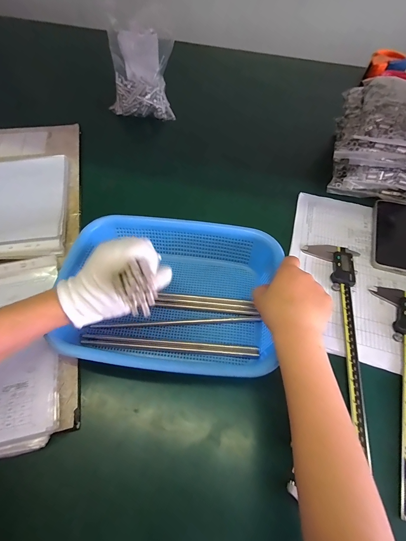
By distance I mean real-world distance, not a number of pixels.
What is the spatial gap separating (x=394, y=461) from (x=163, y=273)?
340mm

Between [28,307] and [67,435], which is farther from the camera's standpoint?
[67,435]

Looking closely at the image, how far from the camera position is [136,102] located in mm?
622

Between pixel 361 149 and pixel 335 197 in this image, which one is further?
pixel 335 197

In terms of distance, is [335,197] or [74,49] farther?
[74,49]

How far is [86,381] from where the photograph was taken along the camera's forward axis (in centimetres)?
35.2

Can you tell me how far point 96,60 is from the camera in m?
1.141

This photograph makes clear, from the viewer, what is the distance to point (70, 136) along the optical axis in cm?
59.9

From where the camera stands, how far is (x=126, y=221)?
1.290 feet

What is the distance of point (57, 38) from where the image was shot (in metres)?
1.002

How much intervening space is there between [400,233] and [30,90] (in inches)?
51.21

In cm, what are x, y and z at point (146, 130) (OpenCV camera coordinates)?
(-14.3, -35.2, 68.8)

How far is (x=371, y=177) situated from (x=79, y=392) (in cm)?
57.8

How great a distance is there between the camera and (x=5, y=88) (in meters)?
0.974

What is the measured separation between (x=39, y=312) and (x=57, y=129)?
1.694 feet

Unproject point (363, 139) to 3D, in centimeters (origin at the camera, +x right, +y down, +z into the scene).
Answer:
(26.1, -21.4, 44.6)

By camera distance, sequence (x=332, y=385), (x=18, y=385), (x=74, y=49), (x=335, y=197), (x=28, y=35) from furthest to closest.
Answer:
1. (x=74, y=49)
2. (x=28, y=35)
3. (x=335, y=197)
4. (x=18, y=385)
5. (x=332, y=385)

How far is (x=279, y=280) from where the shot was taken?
32.3 cm

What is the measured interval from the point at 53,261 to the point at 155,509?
344mm

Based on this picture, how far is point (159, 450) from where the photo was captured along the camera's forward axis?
322mm

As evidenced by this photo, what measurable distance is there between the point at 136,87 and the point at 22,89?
0.697 metres

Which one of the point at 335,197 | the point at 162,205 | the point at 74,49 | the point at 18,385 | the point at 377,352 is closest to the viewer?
the point at 18,385

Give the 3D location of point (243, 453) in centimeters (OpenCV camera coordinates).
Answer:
(4.6, 21.0, 31.3)
